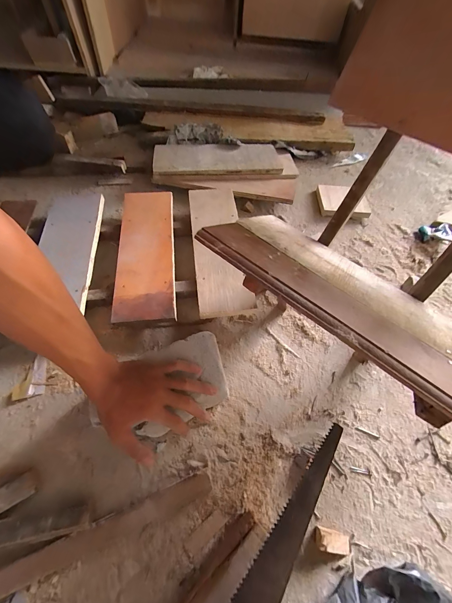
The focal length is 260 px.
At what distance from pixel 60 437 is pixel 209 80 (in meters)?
1.103

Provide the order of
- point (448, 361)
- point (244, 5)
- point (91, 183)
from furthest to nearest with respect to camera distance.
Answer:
point (244, 5)
point (91, 183)
point (448, 361)

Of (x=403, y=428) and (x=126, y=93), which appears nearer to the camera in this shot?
(x=403, y=428)

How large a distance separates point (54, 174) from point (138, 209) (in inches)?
12.08

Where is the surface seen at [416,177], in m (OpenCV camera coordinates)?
(0.602, -0.390, 0.824)

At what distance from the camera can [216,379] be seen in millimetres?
409

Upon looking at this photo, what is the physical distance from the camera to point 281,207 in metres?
0.701

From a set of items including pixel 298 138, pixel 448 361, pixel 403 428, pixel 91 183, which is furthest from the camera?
pixel 298 138

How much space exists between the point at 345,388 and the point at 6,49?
71.84 inches

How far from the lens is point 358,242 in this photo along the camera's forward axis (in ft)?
2.159

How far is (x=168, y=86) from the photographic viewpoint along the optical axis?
0.901 metres

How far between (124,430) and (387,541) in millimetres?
405

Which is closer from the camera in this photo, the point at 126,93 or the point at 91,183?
the point at 91,183

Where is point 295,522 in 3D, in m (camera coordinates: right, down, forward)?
(0.083, 0.262, 0.310)

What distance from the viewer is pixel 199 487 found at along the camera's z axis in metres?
0.386

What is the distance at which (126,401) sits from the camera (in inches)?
13.51

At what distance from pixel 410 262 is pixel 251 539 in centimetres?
64.9

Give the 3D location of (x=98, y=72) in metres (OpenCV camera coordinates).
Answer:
(-0.423, -0.757, 0.863)

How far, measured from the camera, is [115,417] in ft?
1.107

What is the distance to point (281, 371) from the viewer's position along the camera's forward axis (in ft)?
1.602

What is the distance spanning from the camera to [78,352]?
29.2cm

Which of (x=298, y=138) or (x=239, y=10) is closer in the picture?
(x=298, y=138)

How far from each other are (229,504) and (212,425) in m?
0.108
